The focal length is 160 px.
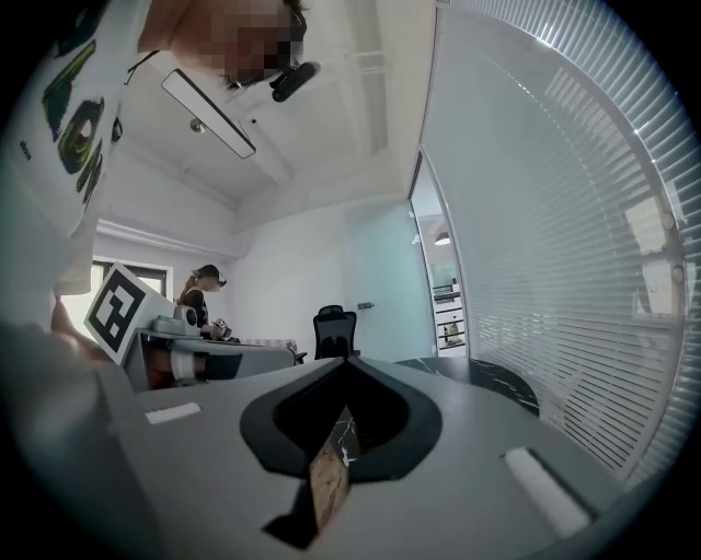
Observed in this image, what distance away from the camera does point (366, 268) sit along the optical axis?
210.0 cm

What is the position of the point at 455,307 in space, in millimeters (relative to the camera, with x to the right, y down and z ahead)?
(1517, 454, 2155)

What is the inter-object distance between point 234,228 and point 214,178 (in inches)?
38.09

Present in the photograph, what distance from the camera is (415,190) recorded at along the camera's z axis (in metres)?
1.855

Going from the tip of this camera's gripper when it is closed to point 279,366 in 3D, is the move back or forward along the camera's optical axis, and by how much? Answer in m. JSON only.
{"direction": "forward", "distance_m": 0.018}

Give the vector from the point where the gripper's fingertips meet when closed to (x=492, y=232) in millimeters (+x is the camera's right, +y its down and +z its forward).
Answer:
(703, -272, 547)

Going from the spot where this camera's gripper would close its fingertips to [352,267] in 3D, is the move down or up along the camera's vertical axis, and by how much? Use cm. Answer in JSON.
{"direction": "up", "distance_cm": 17.5}

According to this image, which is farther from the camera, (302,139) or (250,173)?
(250,173)

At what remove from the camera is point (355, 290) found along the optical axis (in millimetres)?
2103

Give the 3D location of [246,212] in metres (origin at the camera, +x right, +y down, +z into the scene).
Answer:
(-1.926, -1.192, 2.670)

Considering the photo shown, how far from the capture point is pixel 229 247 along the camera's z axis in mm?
2569

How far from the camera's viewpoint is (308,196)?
7.909 ft

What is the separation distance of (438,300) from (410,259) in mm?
747

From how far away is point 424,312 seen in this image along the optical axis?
6.329ft

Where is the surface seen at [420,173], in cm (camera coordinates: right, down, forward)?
(74.4, -111.4, 153.3)

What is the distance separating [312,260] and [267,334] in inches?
52.71

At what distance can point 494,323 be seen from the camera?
2.319ft

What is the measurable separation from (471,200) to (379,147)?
2285 millimetres

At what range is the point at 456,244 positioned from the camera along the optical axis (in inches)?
41.29

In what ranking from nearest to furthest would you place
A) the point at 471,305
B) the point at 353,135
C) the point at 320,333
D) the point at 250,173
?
1. the point at 471,305
2. the point at 320,333
3. the point at 353,135
4. the point at 250,173

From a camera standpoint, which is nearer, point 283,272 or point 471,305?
point 471,305

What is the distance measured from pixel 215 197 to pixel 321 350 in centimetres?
310.6

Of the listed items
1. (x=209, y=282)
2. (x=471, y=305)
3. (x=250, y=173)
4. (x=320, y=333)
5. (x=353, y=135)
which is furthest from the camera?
(x=250, y=173)

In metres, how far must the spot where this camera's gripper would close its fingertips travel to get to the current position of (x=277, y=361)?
0.062

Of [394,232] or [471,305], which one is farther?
[394,232]

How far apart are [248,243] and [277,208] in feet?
2.622

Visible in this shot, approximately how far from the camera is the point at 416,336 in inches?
75.29
